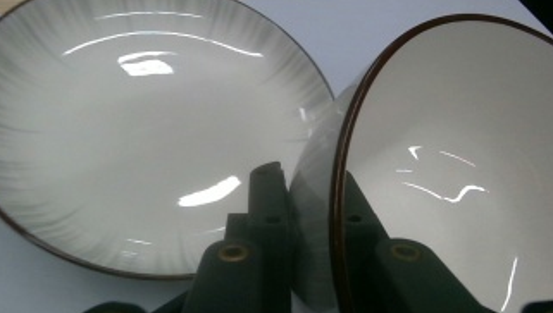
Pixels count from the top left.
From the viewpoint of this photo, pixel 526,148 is 11.2 centimetres away.
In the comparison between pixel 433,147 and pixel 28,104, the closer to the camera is pixel 433,147.
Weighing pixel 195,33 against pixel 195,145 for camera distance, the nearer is pixel 195,145.
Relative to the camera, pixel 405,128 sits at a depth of 11.2 centimetres.
